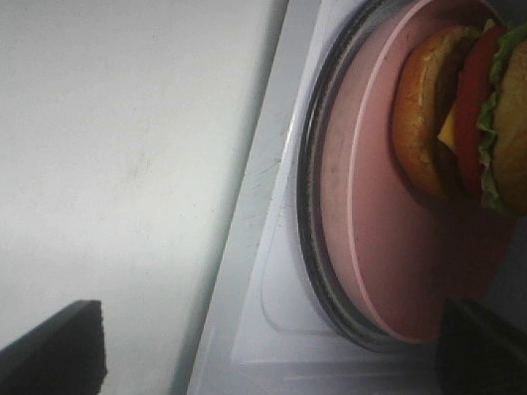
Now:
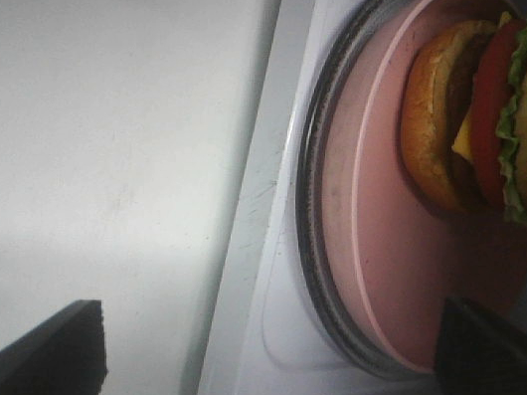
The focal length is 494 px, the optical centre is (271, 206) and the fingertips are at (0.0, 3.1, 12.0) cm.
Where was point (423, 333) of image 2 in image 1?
[409, 308]
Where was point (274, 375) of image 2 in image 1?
[271, 335]
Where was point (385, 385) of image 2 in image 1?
[370, 355]
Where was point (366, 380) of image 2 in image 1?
[353, 349]
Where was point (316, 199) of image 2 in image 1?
[315, 177]
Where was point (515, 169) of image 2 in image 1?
[492, 159]
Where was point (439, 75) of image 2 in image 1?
[428, 72]
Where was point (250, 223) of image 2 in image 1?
[254, 196]
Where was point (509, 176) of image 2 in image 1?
[487, 165]
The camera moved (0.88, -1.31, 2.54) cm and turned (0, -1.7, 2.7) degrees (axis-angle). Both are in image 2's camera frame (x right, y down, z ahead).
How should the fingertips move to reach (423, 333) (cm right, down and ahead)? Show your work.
In image 1: (409, 308)
Lens distortion: small
Without the rotation = (409, 308) rotated by (0, 1.7, -2.7) degrees = (430, 302)
Shift in y = 302 − 333 = -31 px
Pixels from centre = 302 − 206 = 96 px
Depth = (focal length × move down − pixels from centre × move ahead) / shift = (494 × (-1.31) − 96 × 2.54) / (-31) = (-647.14 − 243.84) / (-31) = -890.98 / (-31) = 28.7 cm
Right of the camera ≈ 8.7 cm
Down from the camera ≈ 7.3 cm
From the fingertips = (right, down, depth) − fingertips = (8.7, 7.3, 28.7) − (0.0, 3.1, 12.0) = (8.7, 4.2, 16.7) cm
Between the fingers? no
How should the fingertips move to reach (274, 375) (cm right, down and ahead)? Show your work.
In image 1: (271, 335)
Lens distortion: small
Without the rotation = (271, 335) rotated by (0, 1.7, -2.7) degrees = (292, 335)
Shift in y = 335 − 375 = -40 px
Pixels from centre = 335 − 206 = 129 px
Depth = (focal length × move down − pixels from centre × move ahead) / shift = (494 × (-1.31) − 129 × 2.54) / (-40) = (-647.14 − 327.66) / (-40) = -974.8 / (-40) = 24.4 cm
Right of the camera = (x − centre x) × depth / focal length = (274 − 271) × 24.4 / 494 = 0.1 cm
Down from the camera = (y − centre y) × depth / focal length = (375 − 206) × 24.4 / 494 = 8.3 cm
From the fingertips = (right, down, depth) − fingertips = (0.1, 8.3, 24.4) − (0.0, 3.1, 12.0) = (0.1, 5.2, 12.4) cm
Between the fingers? no
